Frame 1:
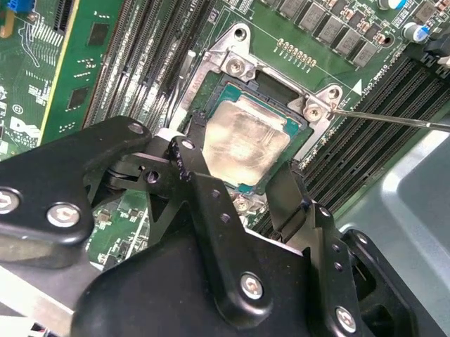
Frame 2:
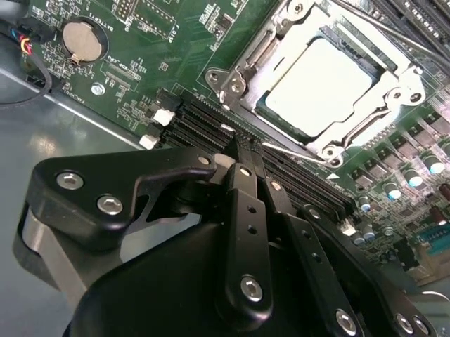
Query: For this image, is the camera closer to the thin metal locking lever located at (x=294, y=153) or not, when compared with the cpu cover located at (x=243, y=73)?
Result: no
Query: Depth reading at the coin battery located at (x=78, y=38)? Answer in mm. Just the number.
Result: 141
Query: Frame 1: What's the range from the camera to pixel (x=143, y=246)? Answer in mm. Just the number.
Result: 200
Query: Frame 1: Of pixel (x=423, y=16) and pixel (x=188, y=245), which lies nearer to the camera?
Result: pixel (x=188, y=245)
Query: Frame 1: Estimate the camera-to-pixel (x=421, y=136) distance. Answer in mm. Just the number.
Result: 157
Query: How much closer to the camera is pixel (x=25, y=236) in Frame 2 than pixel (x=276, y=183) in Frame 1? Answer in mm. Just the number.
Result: 73
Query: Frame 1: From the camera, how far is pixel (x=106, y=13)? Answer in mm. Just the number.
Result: 108
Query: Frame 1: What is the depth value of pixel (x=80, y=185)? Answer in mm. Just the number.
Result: 68
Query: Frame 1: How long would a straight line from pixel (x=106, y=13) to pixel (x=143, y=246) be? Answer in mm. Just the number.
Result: 150
